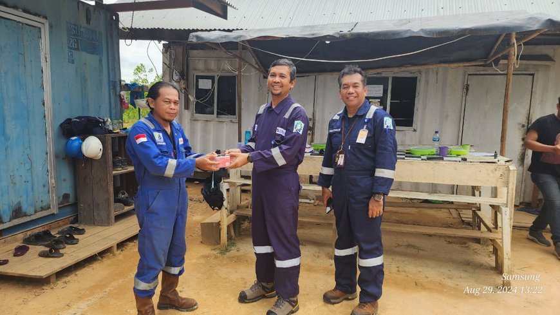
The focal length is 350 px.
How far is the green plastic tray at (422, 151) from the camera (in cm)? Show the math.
Edge pixels: (409, 150), (436, 150)
Actual size ≈ 32.3 cm
Size in the image = 436 - 409 = 27 px
Distance from the camera = focal length · actual size / size in the image = 350 · 32.3 / 27 = 418.7 cm
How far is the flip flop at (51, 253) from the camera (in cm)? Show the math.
Edge pixels: (38, 253), (63, 253)
Actual size ≈ 27.8 cm
Size in the image = 63 - 38 = 25 px
Distance from the camera = focal length · actual size / size in the image = 350 · 27.8 / 25 = 389.2 cm
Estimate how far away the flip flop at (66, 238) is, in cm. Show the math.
Edge pixels: (57, 236), (79, 241)
Actual size ≈ 26.6 cm
Size in the image = √((79 - 57)² + (241 - 236)²) = 23 px
Distance from the camera = focal length · actual size / size in the image = 350 · 26.6 / 23 = 404.8 cm
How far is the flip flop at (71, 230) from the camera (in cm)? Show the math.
Edge pixels: (58, 231), (85, 232)
Actual size ≈ 34.5 cm
Size in the image = √((85 - 58)² + (232 - 231)²) = 27 px
Distance from the camera = focal length · actual size / size in the image = 350 · 34.5 / 27 = 447.2 cm
